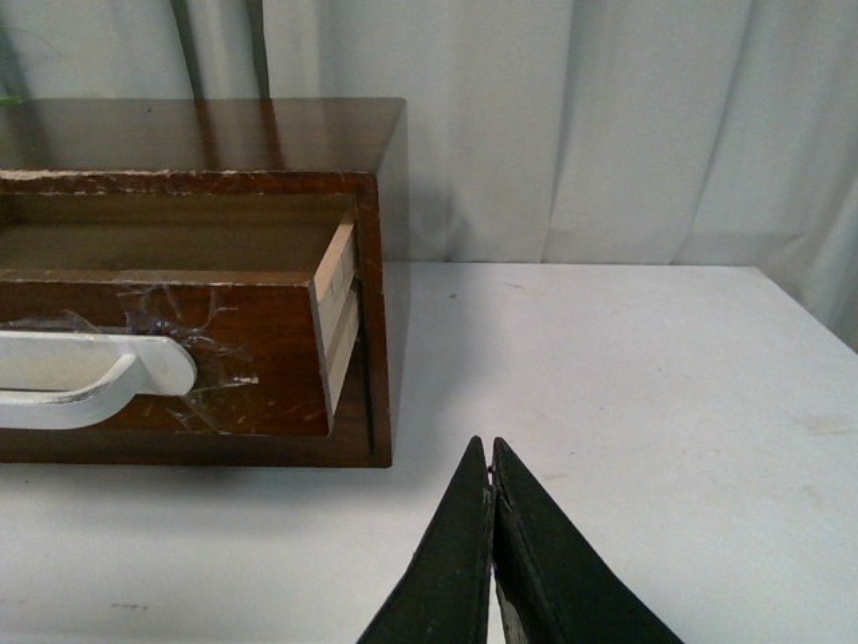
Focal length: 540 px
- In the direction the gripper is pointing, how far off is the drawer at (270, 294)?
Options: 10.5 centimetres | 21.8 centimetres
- 10.5 centimetres
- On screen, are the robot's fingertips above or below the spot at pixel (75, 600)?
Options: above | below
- above
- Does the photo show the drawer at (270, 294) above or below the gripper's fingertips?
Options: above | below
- above
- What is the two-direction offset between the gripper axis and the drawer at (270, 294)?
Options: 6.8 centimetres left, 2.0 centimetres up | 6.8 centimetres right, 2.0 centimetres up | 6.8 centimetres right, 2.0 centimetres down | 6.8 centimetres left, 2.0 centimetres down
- 6.8 centimetres left, 2.0 centimetres down
